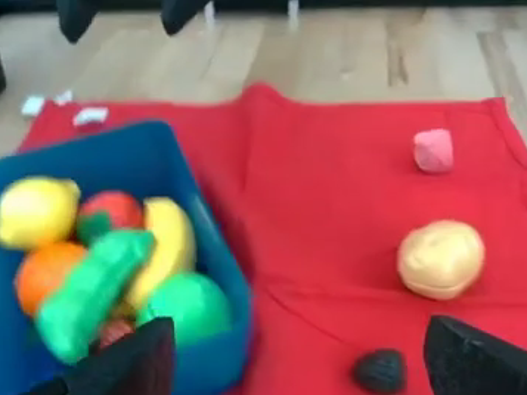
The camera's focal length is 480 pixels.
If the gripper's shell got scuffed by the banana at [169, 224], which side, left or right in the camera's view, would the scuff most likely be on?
left
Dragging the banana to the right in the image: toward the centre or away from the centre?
toward the centre
